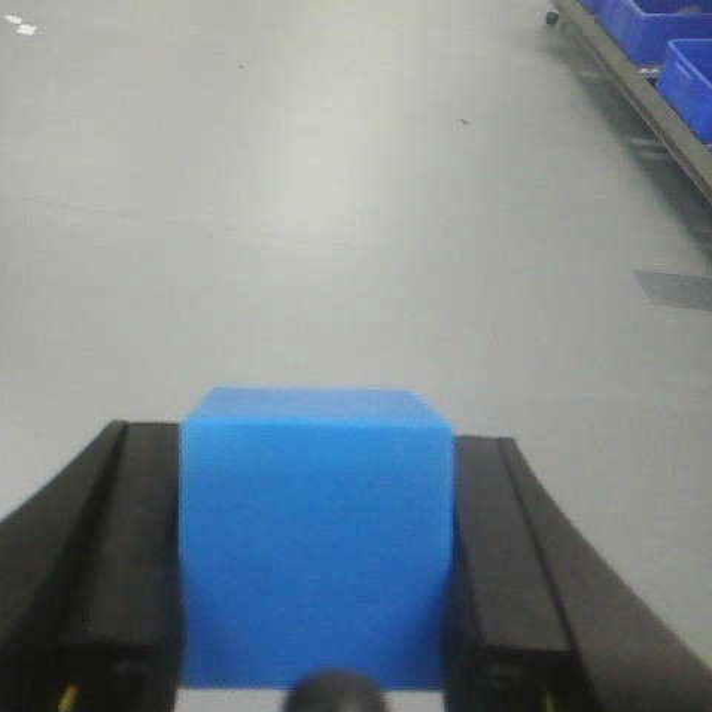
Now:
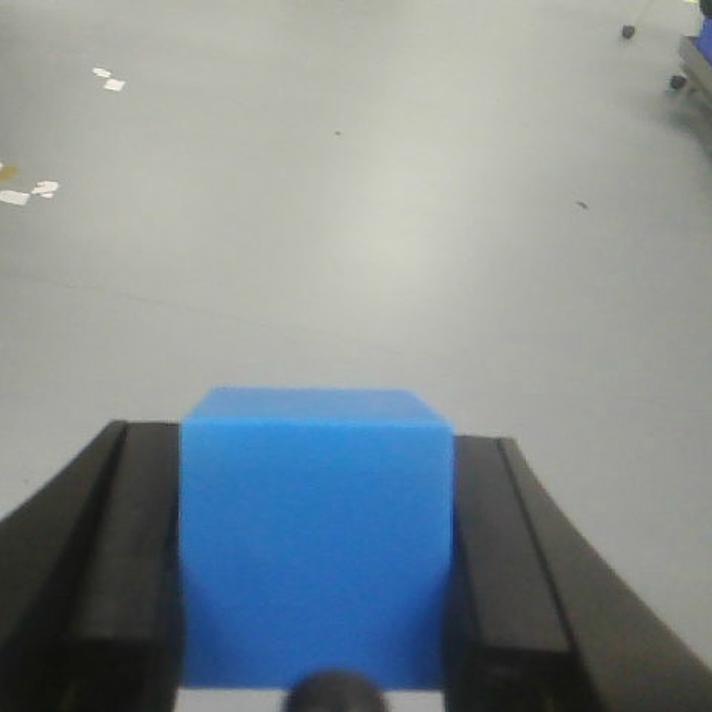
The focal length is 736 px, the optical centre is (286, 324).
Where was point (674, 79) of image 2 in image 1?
[548, 16]
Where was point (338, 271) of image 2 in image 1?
[247, 181]
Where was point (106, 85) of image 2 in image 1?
[19, 30]
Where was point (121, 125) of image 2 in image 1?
[36, 64]
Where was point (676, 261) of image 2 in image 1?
[545, 164]
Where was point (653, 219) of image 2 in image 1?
[526, 131]
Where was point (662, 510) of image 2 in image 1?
[526, 351]
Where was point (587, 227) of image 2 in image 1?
[468, 139]
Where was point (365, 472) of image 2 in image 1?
moved
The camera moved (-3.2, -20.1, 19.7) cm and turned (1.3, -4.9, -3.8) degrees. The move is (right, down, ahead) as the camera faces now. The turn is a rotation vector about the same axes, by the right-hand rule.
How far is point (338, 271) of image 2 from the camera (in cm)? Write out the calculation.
Same point in image 1: (247, 181)
Lens distortion: small
With the camera's turn undone = (247, 181) rotated by (-1.3, 4.9, 3.8) degrees = (319, 198)
Parallax in y = 198 - 271 = -73 px
Pixels from centre = 198 - 324 = -126 px
Depth = (focal length * move down - pixels from centre * move ahead) / parallax = (736 * (-20.1) - (-126) * 19.7) / (-73) = (-14793.6 - (-2482.2)) / (-73) = -12311.4 / (-73) = 168.6 cm
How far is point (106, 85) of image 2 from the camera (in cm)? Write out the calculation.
Same point in image 1: (19, 30)
Lens distortion: small
With the camera's turn undone = (19, 30) rotated by (-1.3, 4.9, 3.8) degrees = (109, 42)
Parallax in y = 42 - 85 = -43 px
Pixels from centre = 42 - 324 = -282 px
Depth = (focal length * move down - pixels from centre * move ahead) / parallax = (736 * (-20.1) - (-282) * 19.7) / (-43) = (-14793.6 - (-5555.4)) / (-43) = -9238.2 / (-43) = 214.8 cm
